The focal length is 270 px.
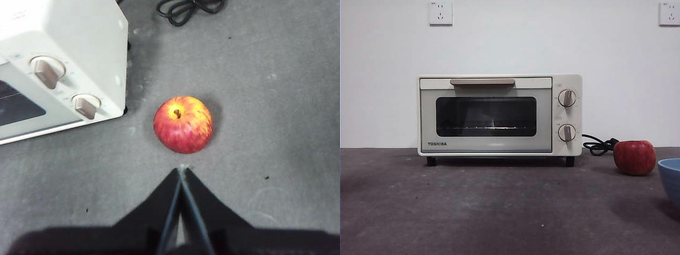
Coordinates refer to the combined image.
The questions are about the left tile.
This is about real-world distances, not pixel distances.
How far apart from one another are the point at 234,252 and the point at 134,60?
0.487 m

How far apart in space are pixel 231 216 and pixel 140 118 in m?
0.365

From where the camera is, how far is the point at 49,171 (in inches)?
17.68

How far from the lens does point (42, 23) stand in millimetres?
275

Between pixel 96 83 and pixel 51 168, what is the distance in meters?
0.184

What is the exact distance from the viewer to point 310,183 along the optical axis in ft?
1.041

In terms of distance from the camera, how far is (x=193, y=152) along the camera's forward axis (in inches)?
14.42

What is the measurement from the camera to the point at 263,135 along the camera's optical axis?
14.25 inches

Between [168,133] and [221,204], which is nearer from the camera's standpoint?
[221,204]

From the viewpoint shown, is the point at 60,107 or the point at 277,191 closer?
the point at 277,191

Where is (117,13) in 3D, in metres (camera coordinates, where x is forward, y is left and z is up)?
(0.472, 0.090, 0.195)

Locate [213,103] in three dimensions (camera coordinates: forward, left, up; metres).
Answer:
(0.410, -0.065, 0.036)

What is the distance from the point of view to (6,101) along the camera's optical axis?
37.6cm

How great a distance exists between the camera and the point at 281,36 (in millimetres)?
427

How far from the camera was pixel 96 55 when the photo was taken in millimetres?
366

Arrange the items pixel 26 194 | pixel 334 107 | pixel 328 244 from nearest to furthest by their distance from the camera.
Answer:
pixel 328 244 → pixel 334 107 → pixel 26 194

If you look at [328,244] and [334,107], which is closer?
[328,244]

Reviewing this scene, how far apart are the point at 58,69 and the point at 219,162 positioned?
22.8 centimetres

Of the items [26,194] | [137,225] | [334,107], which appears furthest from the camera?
[26,194]

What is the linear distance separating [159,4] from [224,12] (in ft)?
0.401

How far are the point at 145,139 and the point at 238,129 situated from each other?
14.0 centimetres

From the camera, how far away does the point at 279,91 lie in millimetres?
383

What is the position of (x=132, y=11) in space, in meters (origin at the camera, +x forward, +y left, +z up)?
(0.580, 0.079, 0.245)
